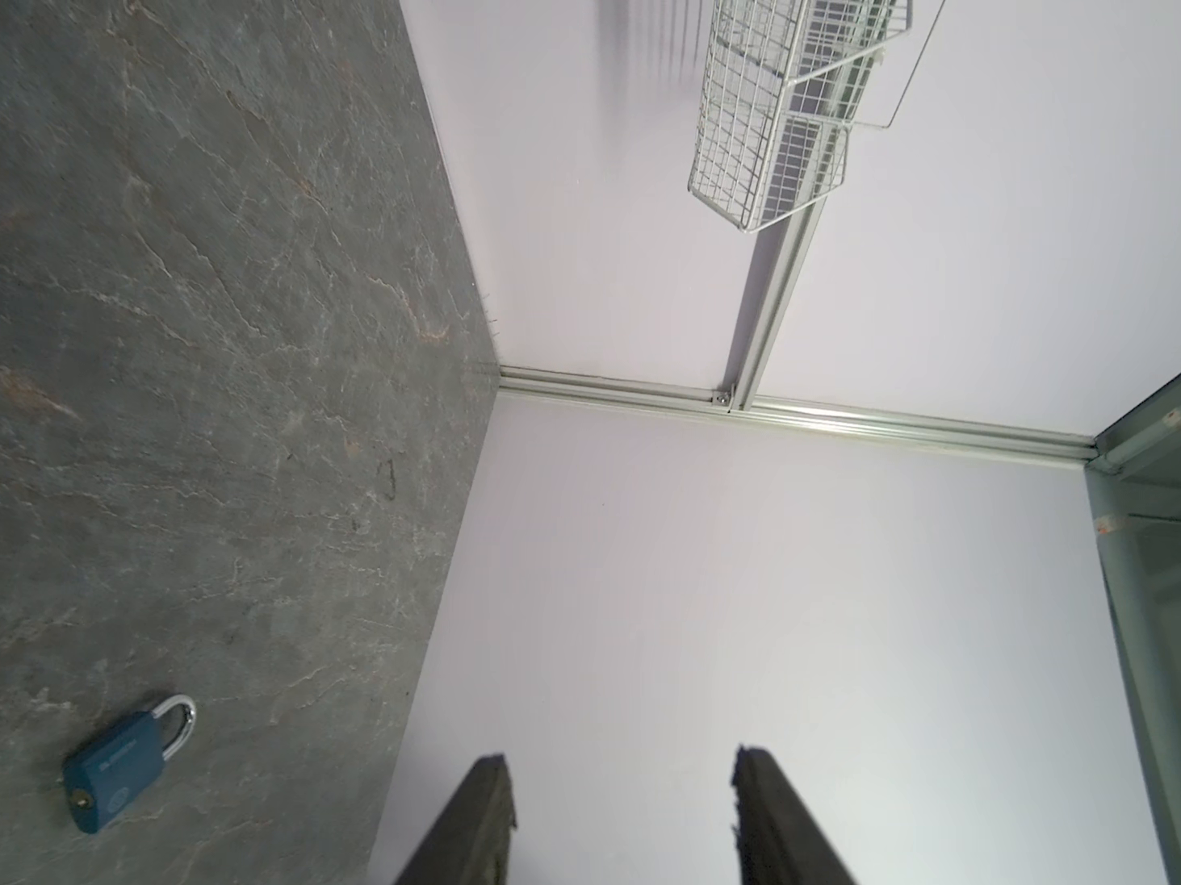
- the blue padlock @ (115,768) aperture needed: 0.03 metres
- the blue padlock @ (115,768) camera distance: 0.26 metres
